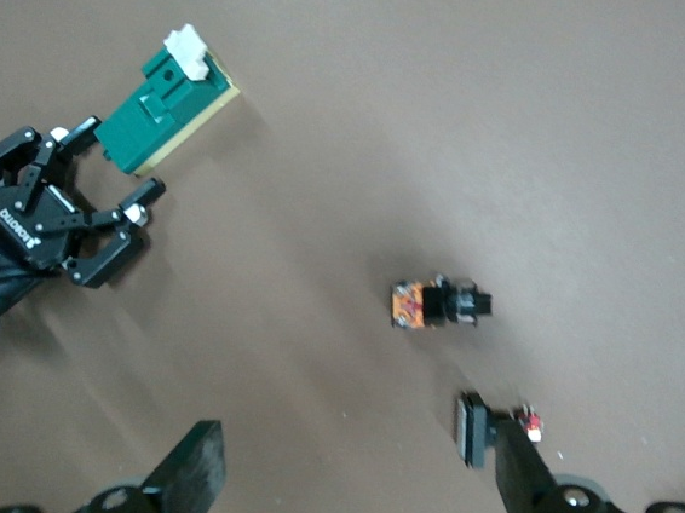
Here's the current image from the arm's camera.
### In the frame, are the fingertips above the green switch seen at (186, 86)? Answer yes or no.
no

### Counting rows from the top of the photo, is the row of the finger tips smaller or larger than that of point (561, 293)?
larger

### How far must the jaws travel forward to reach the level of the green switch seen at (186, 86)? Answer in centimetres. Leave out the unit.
22.1

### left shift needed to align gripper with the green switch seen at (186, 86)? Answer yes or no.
yes

